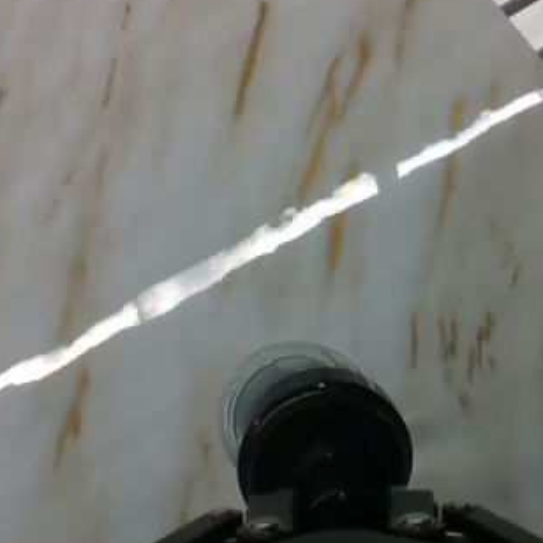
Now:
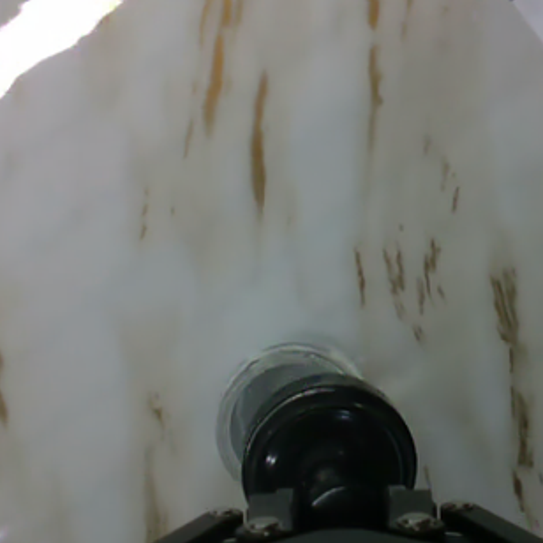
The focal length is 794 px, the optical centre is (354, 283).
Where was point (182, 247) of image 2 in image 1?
[258, 300]
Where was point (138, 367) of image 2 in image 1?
[198, 403]
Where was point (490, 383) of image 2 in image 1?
[536, 462]
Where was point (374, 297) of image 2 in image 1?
[425, 361]
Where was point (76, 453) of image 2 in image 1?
[128, 477]
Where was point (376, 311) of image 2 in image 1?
[425, 375]
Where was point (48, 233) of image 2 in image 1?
[152, 279]
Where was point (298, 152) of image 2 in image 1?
[374, 226]
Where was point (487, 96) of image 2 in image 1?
out of view
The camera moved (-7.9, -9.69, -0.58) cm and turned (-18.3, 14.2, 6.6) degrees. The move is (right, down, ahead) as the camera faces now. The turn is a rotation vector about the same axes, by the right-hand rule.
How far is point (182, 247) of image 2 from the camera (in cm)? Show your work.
In image 1: (258, 300)
Lens distortion: small
With the camera's turn undone = (258, 300) rotated by (18.3, -14.2, -6.6) degrees = (24, 56)
Parallax in y = 56 - 247 = -191 px
Pixels from centre = 56 - 283 = -227 px
Depth = (focal length * move down - pixels from centre * move ahead) / parallax = (794 * (-9.69) - (-227) * (-0.58)) / (-191) = (-7693.86 - 131.66) / (-191) = -7825.52 / (-191) = 41.0 cm
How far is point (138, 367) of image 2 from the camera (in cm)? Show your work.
In image 1: (198, 403)
Lens distortion: small
With the camera's turn undone = (198, 403) rotated by (18.3, -14.2, -6.6) degrees = (-21, 177)
Parallax in y = 177 - 367 = -190 px
Pixels from centre = 177 - 283 = -106 px
Depth = (focal length * move down - pixels from centre * move ahead) / parallax = (794 * (-9.69) - (-106) * (-0.58)) / (-190) = (-7693.86 - 61.48) / (-190) = -7755.34 / (-190) = 40.8 cm
